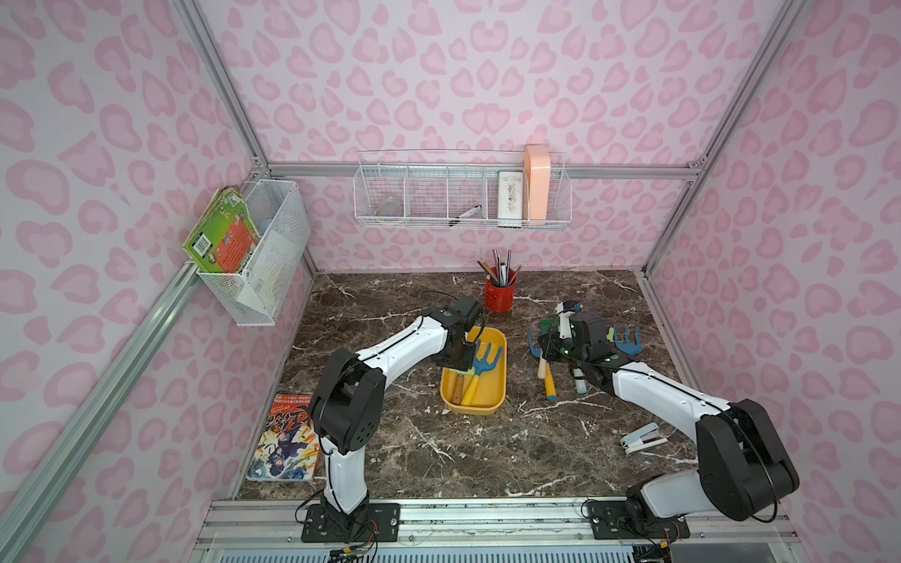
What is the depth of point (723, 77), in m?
0.82
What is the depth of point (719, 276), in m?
0.96
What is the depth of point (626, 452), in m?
0.83
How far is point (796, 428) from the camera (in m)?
0.74
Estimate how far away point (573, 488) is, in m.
0.80
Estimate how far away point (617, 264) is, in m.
1.27
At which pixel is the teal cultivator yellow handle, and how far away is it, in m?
(628, 346), 1.037 m
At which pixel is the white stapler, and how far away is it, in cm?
(649, 436), 84.7 cm
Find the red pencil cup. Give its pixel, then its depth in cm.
(499, 292), 107.1 cm
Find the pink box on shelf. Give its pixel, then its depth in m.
(537, 155), 0.836 m
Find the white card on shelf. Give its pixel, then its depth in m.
(511, 184), 0.937 m
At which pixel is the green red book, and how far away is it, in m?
(224, 238), 0.735 m
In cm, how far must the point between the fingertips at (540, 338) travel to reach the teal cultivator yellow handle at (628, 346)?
31.4
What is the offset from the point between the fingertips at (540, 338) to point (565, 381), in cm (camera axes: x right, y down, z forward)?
7.7, 12.2, 4.8
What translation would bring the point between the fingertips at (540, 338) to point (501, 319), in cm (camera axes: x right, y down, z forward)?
-8.0, -3.9, 18.9
